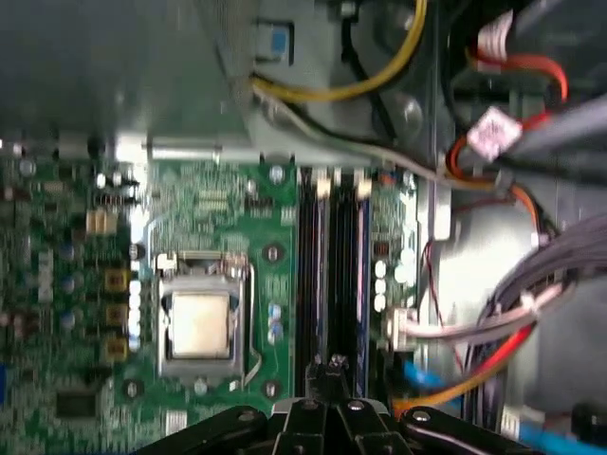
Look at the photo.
Any idea how wide the square silver processor near (199, 315) is in centimeters? Round it. Leave out the unit.

3

From where this photo was taken, how far away is the square silver processor near (199, 315) in centimeters? Round it. Leave out the unit.

20

